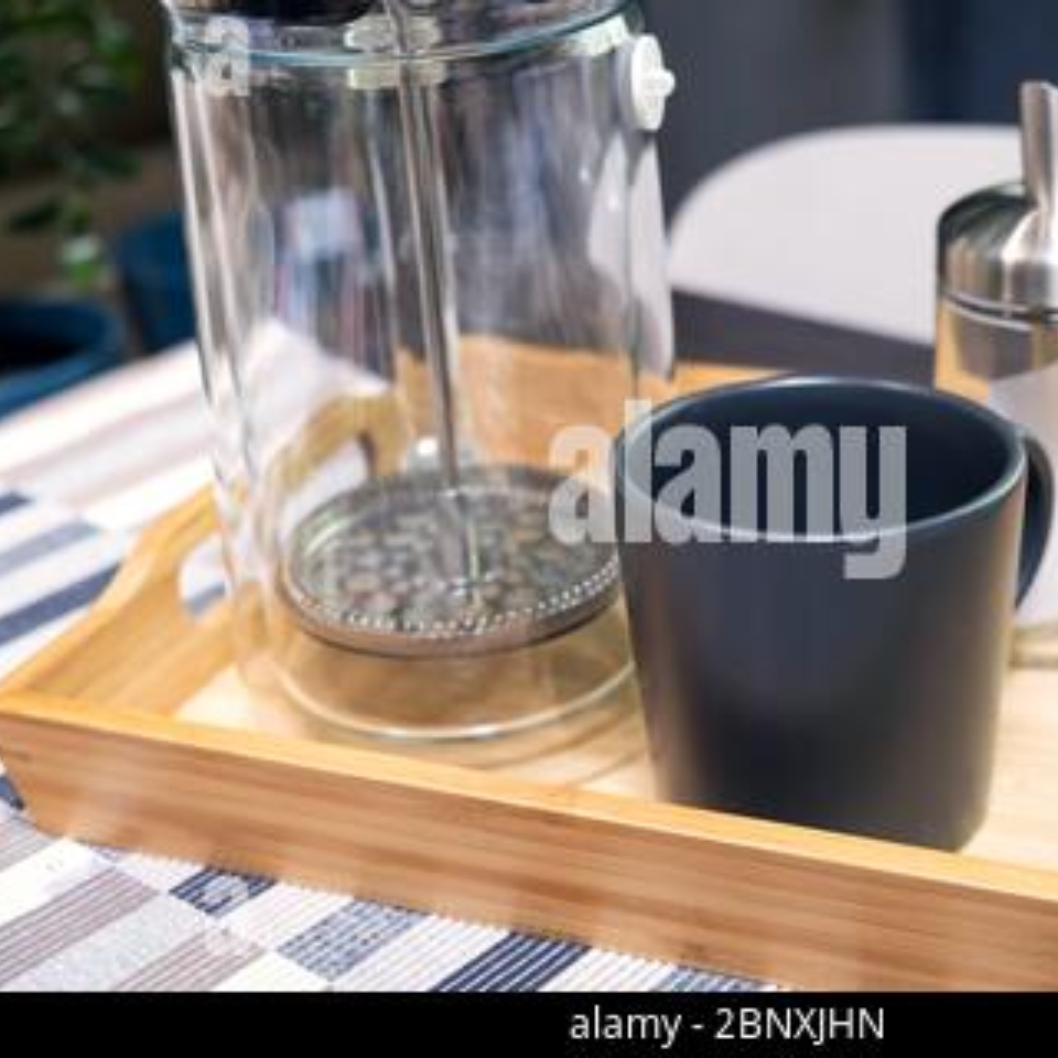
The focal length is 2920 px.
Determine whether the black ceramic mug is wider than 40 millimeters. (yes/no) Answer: yes
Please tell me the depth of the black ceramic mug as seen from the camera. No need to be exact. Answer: ~628 millimeters
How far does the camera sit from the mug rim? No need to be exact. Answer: ~684 millimeters
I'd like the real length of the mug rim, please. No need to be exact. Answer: ~91 millimeters
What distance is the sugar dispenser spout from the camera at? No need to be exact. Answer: ~714 millimeters
